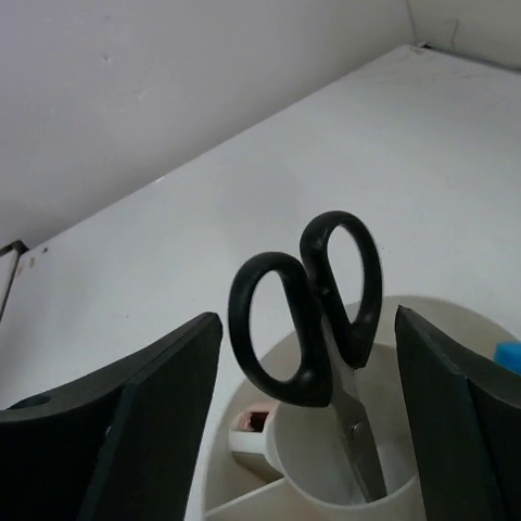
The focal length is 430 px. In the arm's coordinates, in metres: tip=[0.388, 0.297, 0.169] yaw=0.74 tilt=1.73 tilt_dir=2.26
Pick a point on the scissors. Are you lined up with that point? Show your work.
Scissors: at (334, 350)
Spot straight below the gripper: (396, 486)
Offset right in the image ≈ 0.008 m (as if seen from straight overhead; perspective puts the point's pixel left of the landing spot)
Offset up in the image ≈ -0.011 m (as if seen from straight overhead; perspective puts the point's pixel above the landing spot)
Image right, in the arm's axes = (cos(yaw), sin(yaw)) = (cos(0.74), sin(0.74)) = (0.738, 0.674)
Image up, in the arm's axes = (-sin(yaw), cos(yaw)) = (-0.674, 0.738)
Move = offset right * image right + offset up * image up = 0.008 * (0.738, 0.674) + (-0.011) * (-0.674, 0.738) = (0.013, -0.003) m
Target = tip + move = (0.388, 0.297) + (0.013, -0.003) = (0.401, 0.294) m
Distance to move = sqrt(0.013^2 + (-0.003)^2) = 0.013 m
Lined up (within 0.02 m)? 0.013 < 0.02, so yes
